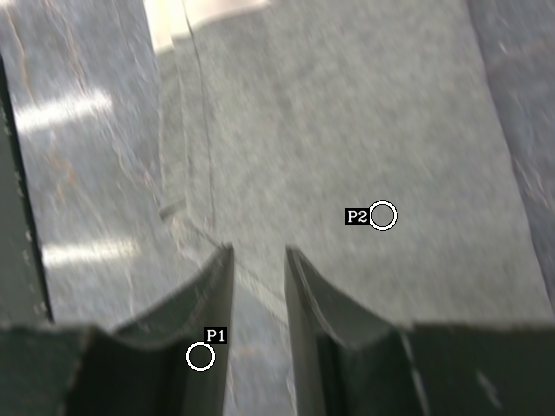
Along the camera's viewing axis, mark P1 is 7.4 centimeters out.
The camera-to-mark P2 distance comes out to 20.2 centimeters.
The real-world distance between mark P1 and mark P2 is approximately 14.8 centimeters.
